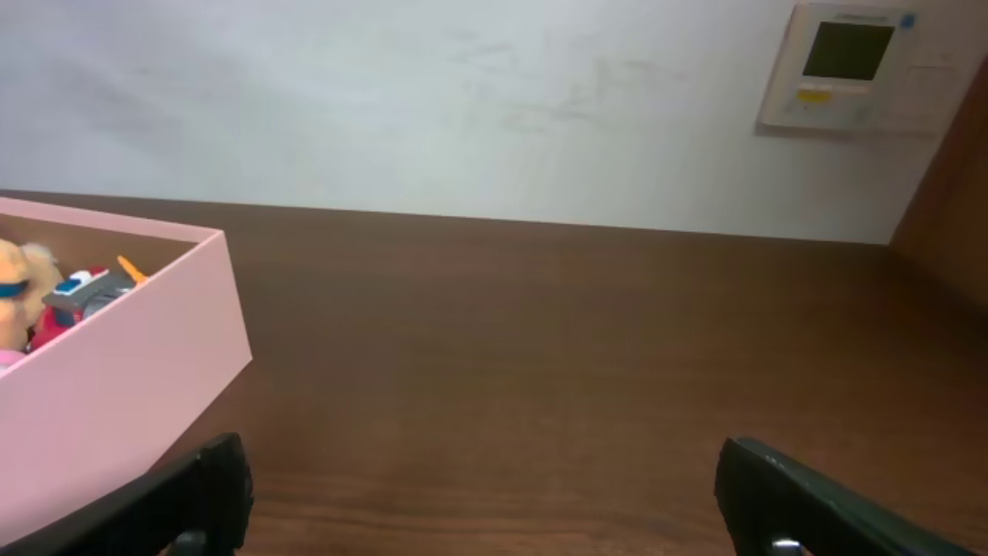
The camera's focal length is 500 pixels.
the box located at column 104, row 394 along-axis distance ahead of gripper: 122 millimetres
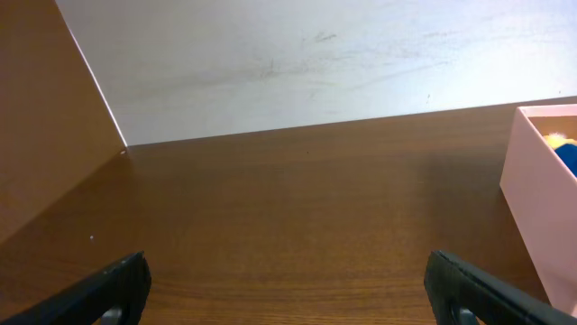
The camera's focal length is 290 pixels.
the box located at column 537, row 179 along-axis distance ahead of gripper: 155 millimetres
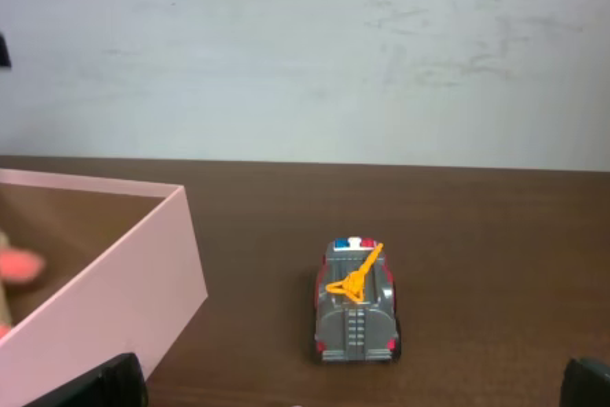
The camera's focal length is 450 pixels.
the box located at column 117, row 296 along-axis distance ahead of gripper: 142 millimetres
